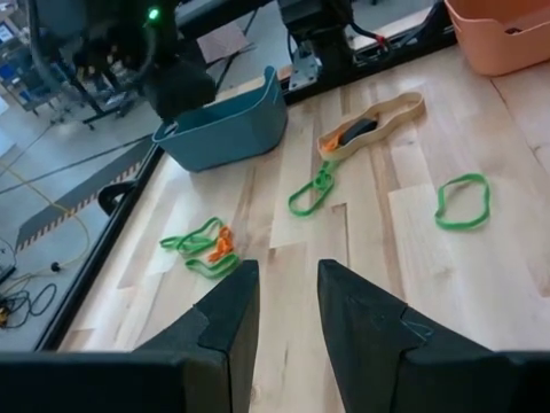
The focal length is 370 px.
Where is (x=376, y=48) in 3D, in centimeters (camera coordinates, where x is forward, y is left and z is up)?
(60.8, -16.3, 25.4)

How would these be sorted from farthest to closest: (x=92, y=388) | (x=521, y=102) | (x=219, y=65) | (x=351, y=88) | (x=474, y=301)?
(x=219, y=65), (x=351, y=88), (x=521, y=102), (x=474, y=301), (x=92, y=388)

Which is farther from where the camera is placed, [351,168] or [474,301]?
[351,168]

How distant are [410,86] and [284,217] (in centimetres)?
26.4

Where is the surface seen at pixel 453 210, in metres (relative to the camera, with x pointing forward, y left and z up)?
(0.342, -0.160, -0.004)

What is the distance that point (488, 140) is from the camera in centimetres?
38.6

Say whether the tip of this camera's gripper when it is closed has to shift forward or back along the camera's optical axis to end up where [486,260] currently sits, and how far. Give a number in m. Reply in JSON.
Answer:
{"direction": "forward", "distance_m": 0.185}

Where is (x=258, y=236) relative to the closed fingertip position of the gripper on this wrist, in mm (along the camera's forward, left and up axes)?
(318, 24, -15)

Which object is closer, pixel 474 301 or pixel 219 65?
pixel 474 301

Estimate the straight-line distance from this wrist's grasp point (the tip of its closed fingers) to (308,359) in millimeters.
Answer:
213

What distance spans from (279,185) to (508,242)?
0.264m

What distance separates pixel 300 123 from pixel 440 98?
197mm

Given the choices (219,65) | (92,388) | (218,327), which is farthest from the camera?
(219,65)

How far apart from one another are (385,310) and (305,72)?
62.7cm

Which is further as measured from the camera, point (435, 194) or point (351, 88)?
point (351, 88)

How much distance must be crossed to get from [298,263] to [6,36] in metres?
6.195

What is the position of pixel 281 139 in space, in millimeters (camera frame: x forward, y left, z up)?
(566, -9, 102)

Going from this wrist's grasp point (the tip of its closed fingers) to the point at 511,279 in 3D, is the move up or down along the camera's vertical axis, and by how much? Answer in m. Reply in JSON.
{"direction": "down", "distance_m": 0.033}

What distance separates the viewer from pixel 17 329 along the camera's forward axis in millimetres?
2057

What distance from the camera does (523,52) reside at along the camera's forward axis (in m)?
0.425

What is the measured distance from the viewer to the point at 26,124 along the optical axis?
517.2cm

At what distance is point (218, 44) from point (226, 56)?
14.5cm

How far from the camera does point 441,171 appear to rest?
382mm

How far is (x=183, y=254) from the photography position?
0.462 metres

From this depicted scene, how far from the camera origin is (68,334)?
443 millimetres

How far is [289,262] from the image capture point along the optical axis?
14.94 inches

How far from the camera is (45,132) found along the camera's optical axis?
519.1 centimetres
